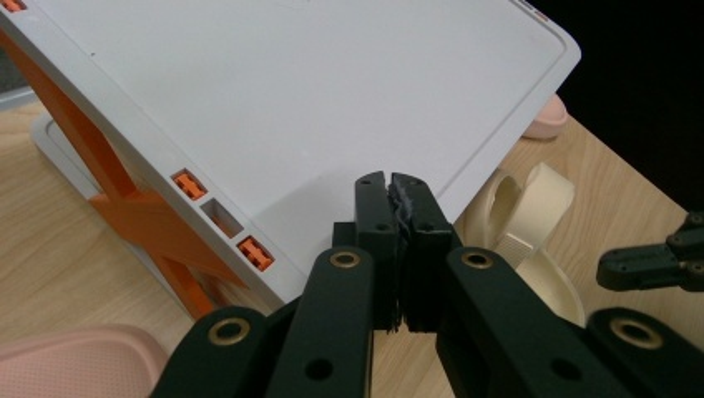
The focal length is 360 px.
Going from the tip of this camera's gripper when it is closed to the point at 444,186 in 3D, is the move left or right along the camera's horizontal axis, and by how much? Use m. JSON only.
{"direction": "right", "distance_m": 0.023}

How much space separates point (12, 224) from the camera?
232 millimetres

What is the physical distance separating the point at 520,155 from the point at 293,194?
391 mm

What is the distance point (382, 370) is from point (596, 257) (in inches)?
10.81

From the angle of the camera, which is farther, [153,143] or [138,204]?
[138,204]

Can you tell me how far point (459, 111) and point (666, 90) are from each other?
57.2 cm

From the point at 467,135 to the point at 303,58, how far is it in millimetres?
73

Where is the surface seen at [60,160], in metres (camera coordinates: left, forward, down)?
(0.207, 0.254, -0.028)

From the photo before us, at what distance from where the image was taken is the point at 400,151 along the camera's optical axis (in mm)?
132

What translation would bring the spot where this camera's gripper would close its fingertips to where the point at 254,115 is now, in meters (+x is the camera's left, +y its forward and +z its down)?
(0.042, 0.009, -0.030)

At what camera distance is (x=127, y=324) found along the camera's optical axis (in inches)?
8.79

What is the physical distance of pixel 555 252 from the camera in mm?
364

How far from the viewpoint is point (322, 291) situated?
0.064m

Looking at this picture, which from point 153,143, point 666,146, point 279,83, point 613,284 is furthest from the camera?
point 666,146

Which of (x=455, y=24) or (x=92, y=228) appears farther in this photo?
(x=92, y=228)

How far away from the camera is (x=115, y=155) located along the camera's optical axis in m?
0.144

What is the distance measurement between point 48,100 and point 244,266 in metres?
0.112

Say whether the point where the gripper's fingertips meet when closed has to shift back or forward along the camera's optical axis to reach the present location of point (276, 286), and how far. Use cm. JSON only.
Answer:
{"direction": "back", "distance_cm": 2.0}

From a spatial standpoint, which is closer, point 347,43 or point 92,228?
point 347,43

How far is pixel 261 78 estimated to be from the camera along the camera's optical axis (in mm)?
129

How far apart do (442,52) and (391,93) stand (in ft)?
0.157

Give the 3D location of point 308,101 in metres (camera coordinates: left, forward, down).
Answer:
(0.016, 0.131, -0.035)

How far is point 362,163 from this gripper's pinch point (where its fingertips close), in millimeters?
20

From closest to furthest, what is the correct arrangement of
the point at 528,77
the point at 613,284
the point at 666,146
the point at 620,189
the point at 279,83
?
the point at 279,83 < the point at 528,77 < the point at 613,284 < the point at 620,189 < the point at 666,146

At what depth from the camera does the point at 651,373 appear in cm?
4.7

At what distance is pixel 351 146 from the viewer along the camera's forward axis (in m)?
0.127

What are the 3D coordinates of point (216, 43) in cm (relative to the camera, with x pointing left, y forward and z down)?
(4.9, 13.1, -5.7)
